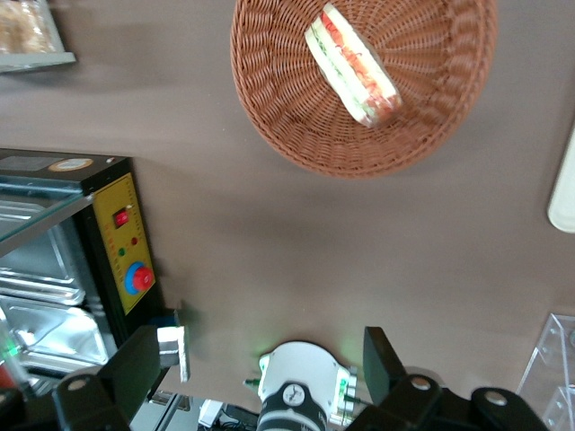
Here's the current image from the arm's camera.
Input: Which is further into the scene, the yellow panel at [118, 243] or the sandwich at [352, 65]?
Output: Measured from the camera, the farther of the yellow panel at [118, 243] and the sandwich at [352, 65] is the yellow panel.
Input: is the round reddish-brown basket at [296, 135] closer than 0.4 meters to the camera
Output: No.
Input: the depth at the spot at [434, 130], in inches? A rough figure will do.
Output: From the viewpoint of this photo, the spot at [434, 130] is 17 inches away.
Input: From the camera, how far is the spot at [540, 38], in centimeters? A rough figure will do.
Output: Along the camera's viewing axis, the spot at [540, 38] is 39 centimeters out.
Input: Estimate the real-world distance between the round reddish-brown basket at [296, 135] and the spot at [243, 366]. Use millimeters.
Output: The distance separating the round reddish-brown basket at [296, 135] and the spot at [243, 366] is roughly 544 millimeters.
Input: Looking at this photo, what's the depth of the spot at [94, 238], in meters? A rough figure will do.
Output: The spot at [94, 238] is at a depth of 0.51 meters.
